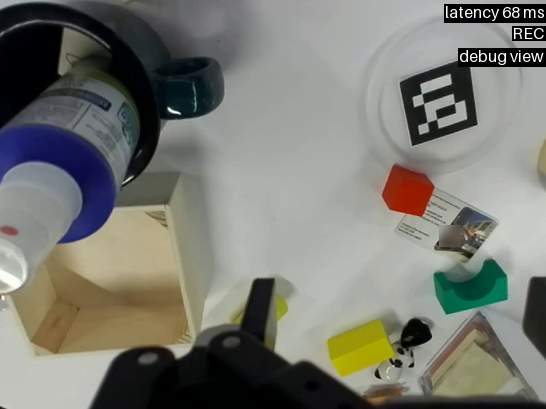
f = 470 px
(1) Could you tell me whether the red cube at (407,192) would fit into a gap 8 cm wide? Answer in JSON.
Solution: {"result": true}
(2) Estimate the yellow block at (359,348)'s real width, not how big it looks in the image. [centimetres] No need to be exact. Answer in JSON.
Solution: {"result_cm": 4}
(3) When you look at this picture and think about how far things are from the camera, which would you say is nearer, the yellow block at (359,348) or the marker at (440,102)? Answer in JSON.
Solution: {"result": "marker"}
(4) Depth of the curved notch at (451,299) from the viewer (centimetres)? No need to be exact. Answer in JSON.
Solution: {"result_cm": 43}
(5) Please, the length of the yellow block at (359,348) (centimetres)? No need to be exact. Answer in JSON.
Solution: {"result_cm": 6}
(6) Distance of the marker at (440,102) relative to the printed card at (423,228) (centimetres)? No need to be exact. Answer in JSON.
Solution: {"result_cm": 11}
